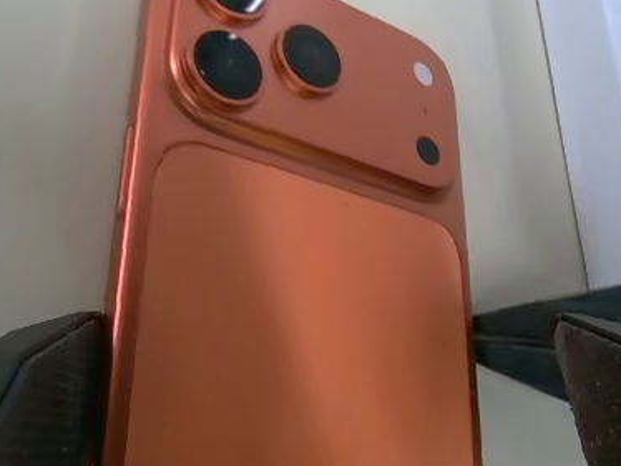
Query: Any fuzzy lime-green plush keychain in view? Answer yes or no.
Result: no
